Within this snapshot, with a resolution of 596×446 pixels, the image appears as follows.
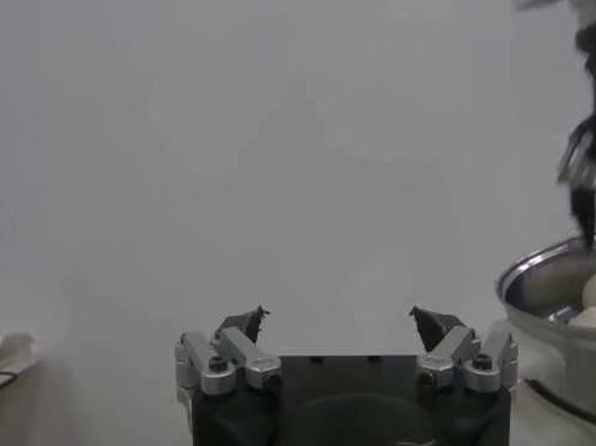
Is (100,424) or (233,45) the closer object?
(233,45)

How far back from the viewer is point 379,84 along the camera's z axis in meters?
0.632

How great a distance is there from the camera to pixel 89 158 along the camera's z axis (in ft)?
2.163

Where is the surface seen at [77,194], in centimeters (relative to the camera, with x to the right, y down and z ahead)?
(-35.9, -4.6, 66.6)

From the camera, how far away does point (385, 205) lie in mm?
654

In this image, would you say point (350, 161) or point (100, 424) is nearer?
point (350, 161)

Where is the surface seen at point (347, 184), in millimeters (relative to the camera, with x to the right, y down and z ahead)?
(83, -62, 653)

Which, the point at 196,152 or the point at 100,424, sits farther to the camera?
the point at 100,424

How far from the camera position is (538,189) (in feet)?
2.101

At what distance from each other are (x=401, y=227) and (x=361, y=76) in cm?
25.2

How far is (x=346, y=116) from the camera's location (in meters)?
0.640

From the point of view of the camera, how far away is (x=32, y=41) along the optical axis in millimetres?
643

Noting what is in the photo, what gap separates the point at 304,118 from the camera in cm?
64.3

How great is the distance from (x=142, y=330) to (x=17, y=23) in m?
0.526

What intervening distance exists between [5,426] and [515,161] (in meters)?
0.984

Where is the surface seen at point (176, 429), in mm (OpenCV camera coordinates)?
(-214, 366, 713)

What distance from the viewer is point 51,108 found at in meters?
0.652

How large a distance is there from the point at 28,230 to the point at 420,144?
0.658 metres

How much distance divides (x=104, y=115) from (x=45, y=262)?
0.263 metres

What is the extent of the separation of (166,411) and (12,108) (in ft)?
1.849

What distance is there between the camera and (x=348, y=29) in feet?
2.052
